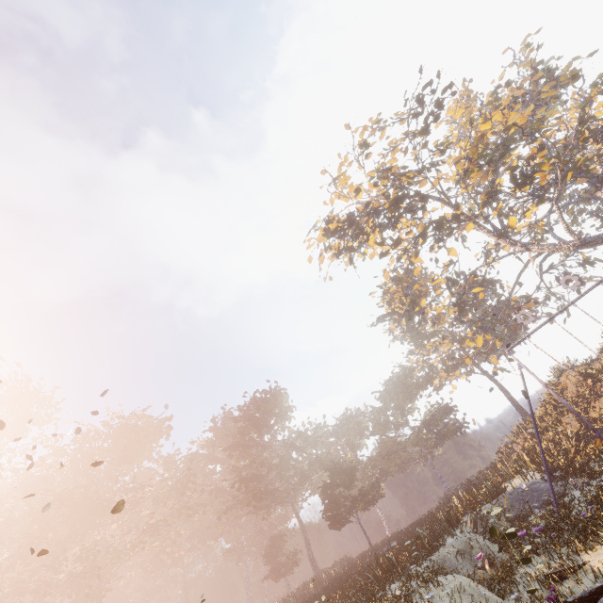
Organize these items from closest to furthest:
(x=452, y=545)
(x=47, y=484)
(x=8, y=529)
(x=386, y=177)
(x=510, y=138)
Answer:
(x=452, y=545) → (x=386, y=177) → (x=510, y=138) → (x=8, y=529) → (x=47, y=484)

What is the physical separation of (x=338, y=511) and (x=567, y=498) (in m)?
21.8

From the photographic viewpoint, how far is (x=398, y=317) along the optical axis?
53.4 metres

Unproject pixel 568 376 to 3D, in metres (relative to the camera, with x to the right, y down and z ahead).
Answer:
(22.97, 6.44, 25.92)

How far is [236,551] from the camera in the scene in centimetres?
5666

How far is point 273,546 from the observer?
45125mm

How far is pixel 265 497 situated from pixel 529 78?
58.1 m

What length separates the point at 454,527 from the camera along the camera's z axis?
16688 millimetres

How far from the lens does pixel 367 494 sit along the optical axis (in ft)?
104

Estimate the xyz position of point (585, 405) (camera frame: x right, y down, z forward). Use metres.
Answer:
(21.66, 7.94, 22.98)

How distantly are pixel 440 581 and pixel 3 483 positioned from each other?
68168 millimetres

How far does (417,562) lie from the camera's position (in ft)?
42.8

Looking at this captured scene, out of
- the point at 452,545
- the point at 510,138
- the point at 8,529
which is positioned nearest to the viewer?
the point at 452,545

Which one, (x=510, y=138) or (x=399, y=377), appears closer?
(x=510, y=138)

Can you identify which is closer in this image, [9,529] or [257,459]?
[9,529]

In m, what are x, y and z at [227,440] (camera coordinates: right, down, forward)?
(-15.47, 29.07, 63.06)

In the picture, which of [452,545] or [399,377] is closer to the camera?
[452,545]

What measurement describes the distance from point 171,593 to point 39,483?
41.1 metres

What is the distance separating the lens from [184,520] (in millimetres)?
48906

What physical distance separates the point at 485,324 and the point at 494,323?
1732cm

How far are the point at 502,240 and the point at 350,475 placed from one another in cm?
2776

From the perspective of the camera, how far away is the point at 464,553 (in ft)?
41.5

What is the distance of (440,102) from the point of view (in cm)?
2177
